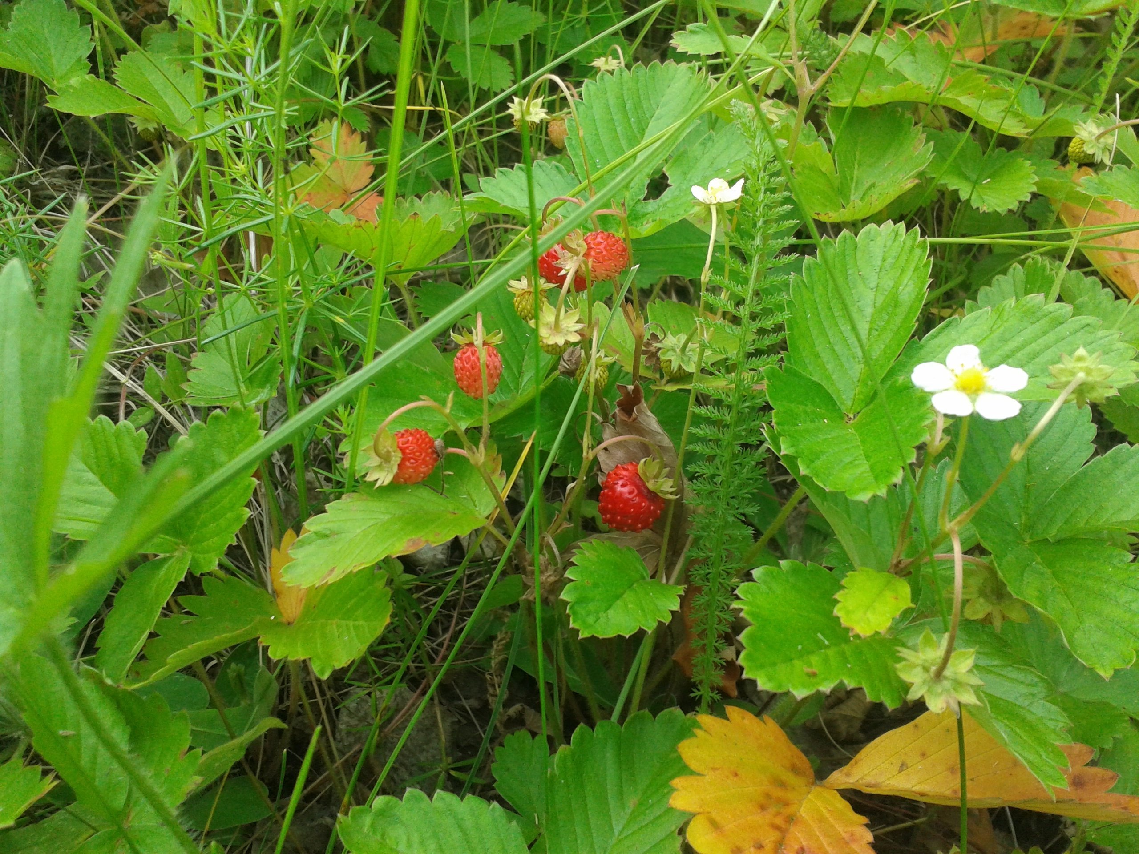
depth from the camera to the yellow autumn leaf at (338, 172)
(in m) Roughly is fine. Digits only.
0.31

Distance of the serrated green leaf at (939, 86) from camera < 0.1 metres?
No.

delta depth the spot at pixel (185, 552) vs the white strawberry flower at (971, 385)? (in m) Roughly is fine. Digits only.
0.04

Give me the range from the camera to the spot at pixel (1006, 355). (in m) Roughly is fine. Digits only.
0.21

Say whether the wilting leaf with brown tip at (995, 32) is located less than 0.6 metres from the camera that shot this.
Yes.

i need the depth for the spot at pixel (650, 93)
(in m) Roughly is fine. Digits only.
0.26

